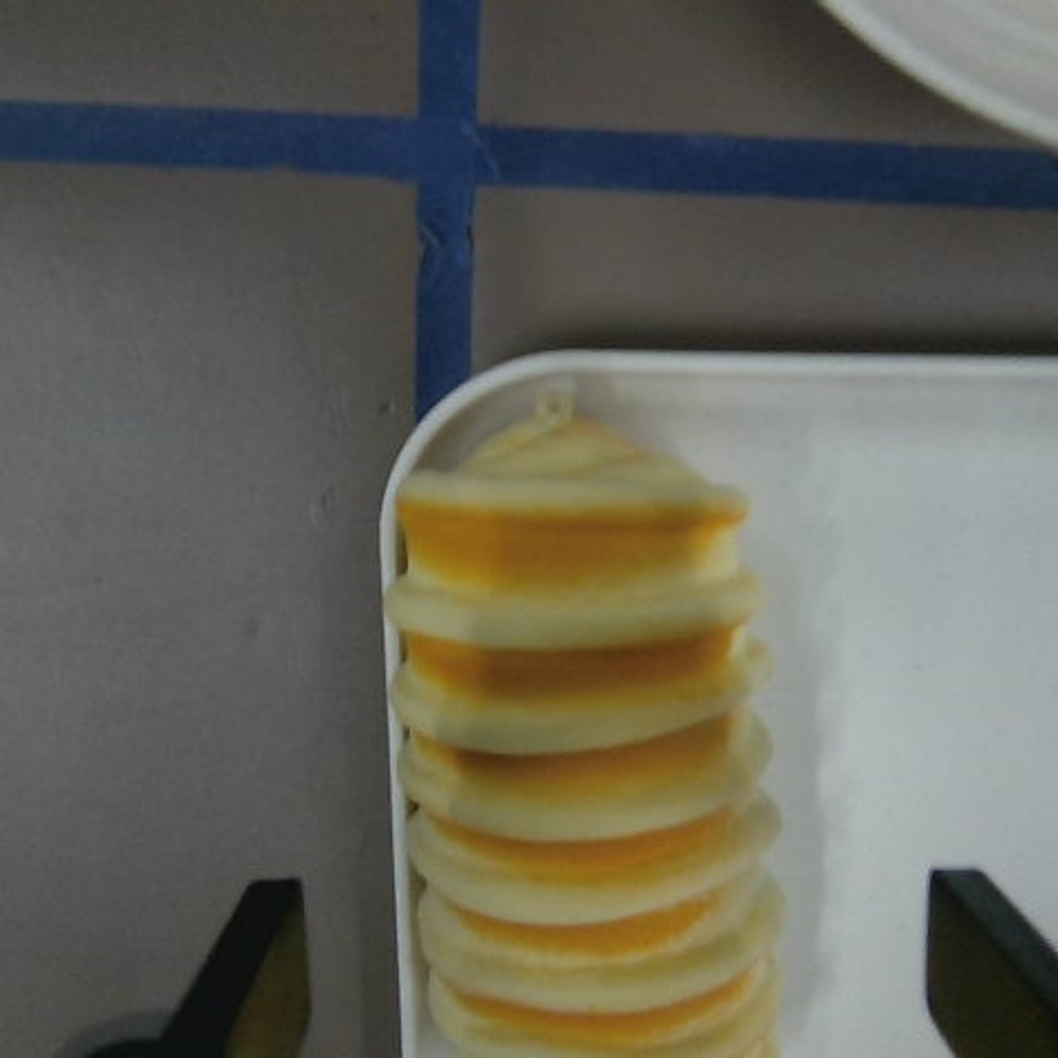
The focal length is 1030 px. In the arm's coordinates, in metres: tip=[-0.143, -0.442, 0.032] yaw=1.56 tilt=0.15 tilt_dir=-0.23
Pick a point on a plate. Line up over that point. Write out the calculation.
Plate: pixel (986, 541)
Where the gripper would land: (609, 897)
Error right in the picture ≈ 0.068 m
Error up in the picture ≈ 0.047 m
Picture right, in the arm's axes = (cos(yaw), sin(yaw)) = (cos(1.56), sin(1.56)) = (0.011, 1.000)
Picture up, in the arm's axes = (-sin(yaw), cos(yaw)) = (-1.000, 0.011)
Move = error right * picture right + error up * picture up = 0.068 * (0.011, 1.000) + 0.047 * (-1.000, 0.011) = (-0.046, 0.069) m
Target = tip + move = (-0.143, -0.442) + (-0.046, 0.069) = (-0.189, -0.373) m
Length of the move = sqrt((-0.046)^2 + 0.069^2) = 0.083 m
Lined up to begin with (within 0.02 m)? 0.083 >= 0.02, so no
